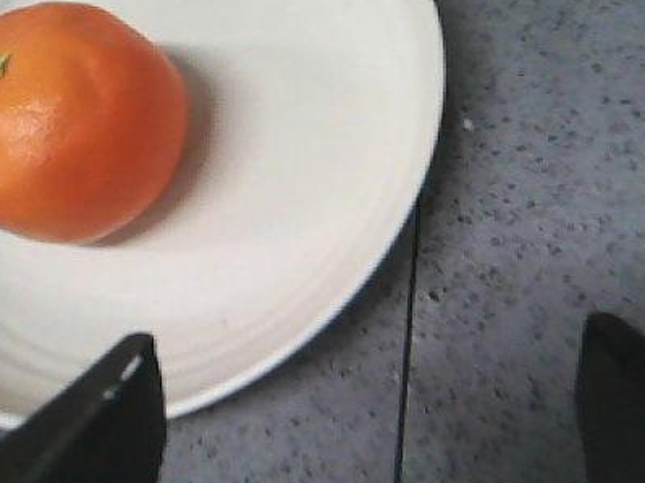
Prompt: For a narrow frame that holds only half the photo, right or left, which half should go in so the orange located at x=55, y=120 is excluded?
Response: right

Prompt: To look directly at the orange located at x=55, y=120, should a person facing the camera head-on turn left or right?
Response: right

